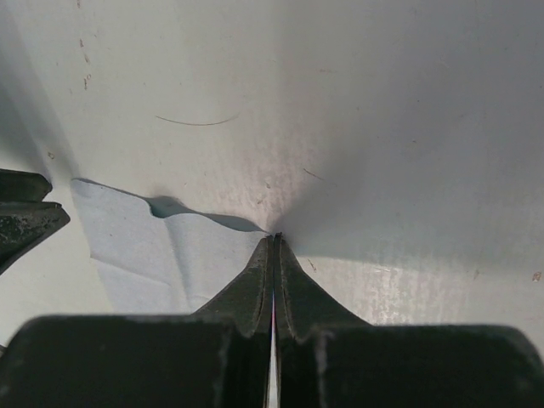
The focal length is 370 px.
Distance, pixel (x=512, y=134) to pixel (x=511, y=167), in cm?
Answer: 0.9 centimeters.
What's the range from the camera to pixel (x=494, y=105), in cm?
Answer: 9.4 centimeters.
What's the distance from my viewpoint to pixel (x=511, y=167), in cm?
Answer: 9.9 centimeters.
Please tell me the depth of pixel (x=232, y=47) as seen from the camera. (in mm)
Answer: 117 millimeters.
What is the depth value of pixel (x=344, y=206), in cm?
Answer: 12.9 centimeters.
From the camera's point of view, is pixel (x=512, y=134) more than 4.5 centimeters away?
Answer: Yes.
